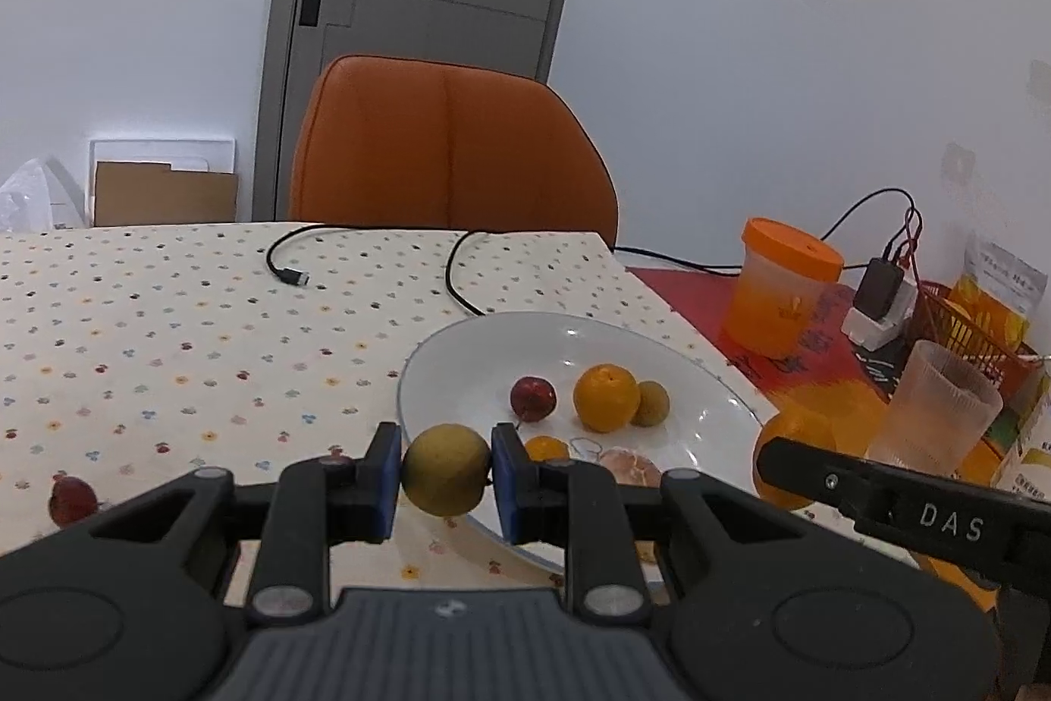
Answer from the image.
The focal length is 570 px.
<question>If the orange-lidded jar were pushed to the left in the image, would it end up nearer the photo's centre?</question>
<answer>Yes.</answer>
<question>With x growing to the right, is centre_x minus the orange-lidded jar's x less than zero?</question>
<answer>Yes.</answer>
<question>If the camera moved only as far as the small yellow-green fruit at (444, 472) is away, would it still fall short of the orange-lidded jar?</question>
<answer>Yes.</answer>
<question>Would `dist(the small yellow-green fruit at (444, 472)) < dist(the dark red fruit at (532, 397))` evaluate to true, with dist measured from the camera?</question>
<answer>Yes.</answer>
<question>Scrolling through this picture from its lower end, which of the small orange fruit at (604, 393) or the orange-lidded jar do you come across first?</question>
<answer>The small orange fruit.</answer>
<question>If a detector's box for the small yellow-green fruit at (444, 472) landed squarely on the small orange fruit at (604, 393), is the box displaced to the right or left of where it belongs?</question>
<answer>Right.</answer>
